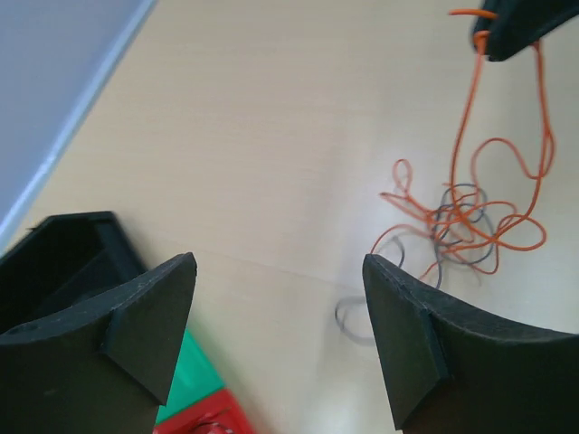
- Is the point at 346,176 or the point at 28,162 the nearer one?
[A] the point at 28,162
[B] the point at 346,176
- B
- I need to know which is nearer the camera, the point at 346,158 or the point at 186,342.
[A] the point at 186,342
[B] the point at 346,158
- A
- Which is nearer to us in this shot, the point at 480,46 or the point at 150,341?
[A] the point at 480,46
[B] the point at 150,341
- B
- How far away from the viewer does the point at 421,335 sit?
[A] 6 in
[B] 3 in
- B
